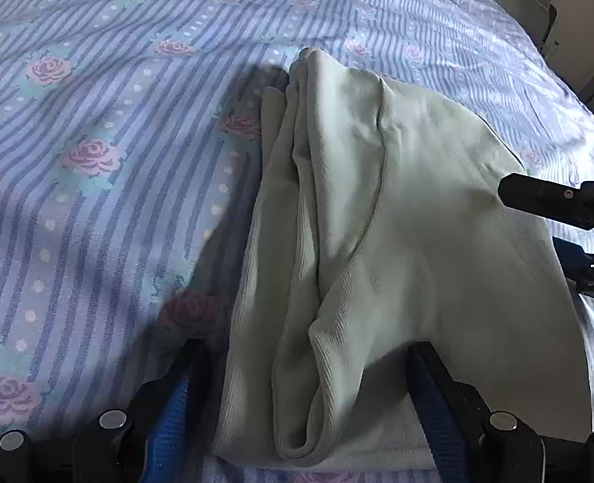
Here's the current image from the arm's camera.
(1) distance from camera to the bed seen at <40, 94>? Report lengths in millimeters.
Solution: Approx. 123 millimeters
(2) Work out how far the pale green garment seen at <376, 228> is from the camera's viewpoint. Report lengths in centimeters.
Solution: Approx. 12.5 centimeters
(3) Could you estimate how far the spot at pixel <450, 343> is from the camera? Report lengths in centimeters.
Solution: Approx. 11.7 centimeters
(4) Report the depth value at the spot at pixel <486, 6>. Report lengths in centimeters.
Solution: Approx. 106.1 centimeters
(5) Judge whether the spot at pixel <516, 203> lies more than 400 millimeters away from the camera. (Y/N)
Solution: N
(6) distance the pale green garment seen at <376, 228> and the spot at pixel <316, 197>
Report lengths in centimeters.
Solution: Approx. 2.3 centimeters
